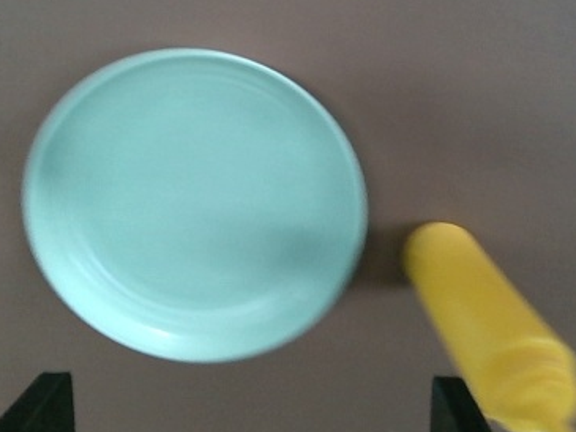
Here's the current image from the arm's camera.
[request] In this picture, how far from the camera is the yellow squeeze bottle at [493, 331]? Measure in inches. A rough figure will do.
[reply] 11
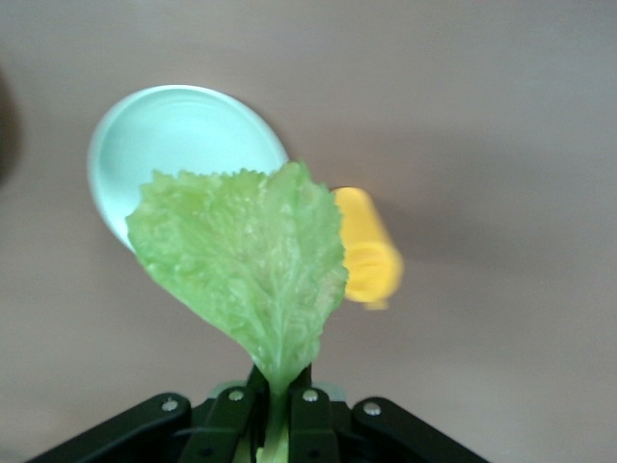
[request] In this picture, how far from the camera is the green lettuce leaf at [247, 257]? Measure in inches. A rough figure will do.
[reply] 5
